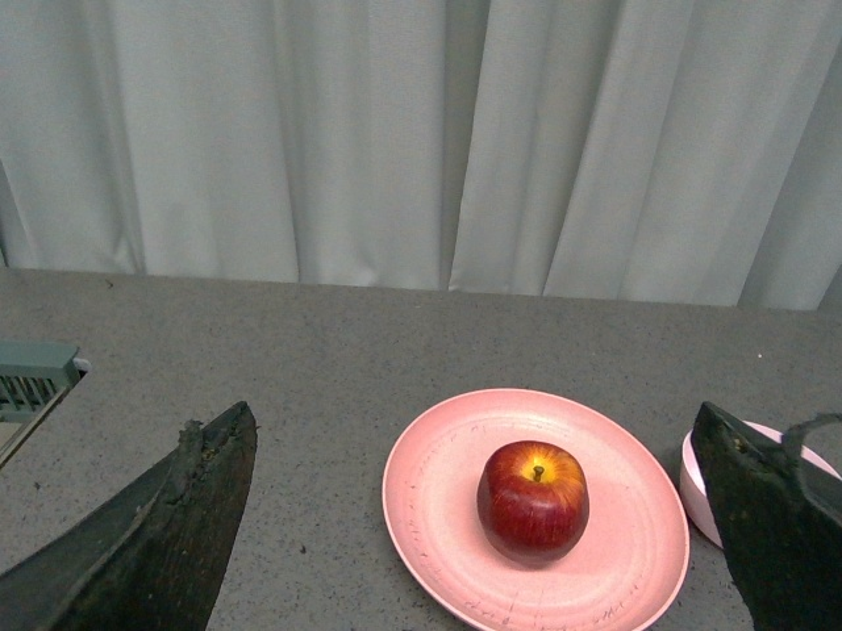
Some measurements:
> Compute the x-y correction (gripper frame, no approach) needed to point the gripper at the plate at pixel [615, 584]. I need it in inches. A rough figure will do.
5 in right, 11 in down
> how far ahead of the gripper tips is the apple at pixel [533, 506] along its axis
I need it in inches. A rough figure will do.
6 in
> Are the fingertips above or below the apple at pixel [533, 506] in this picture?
above
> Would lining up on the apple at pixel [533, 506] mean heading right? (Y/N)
Y
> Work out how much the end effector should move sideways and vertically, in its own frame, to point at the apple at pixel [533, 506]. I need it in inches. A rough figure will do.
2 in right, 8 in down
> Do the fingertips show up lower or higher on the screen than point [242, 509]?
higher
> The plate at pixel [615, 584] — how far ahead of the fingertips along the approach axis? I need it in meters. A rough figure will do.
0.15 m
